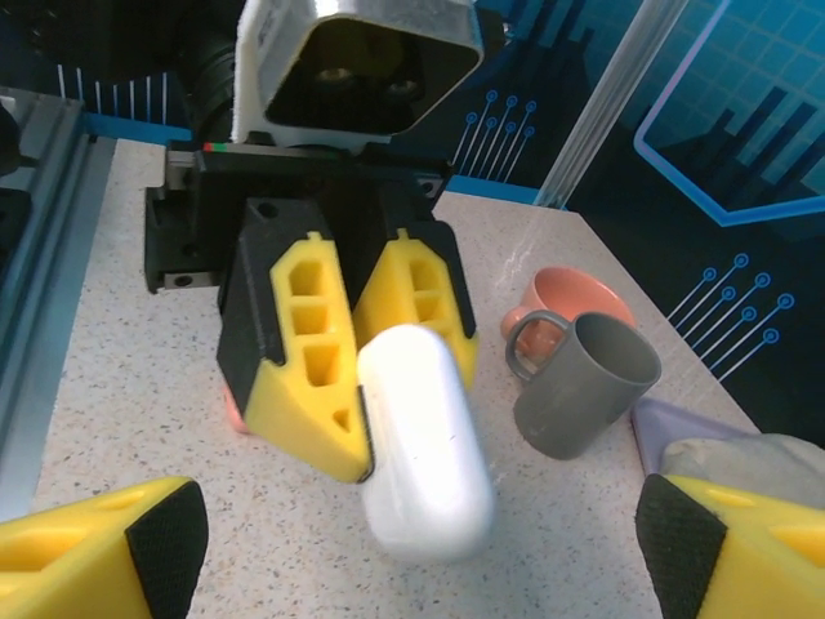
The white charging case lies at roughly 4.5 in from the camera.
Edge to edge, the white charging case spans 1.0 in.
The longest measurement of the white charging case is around 2.2 in.
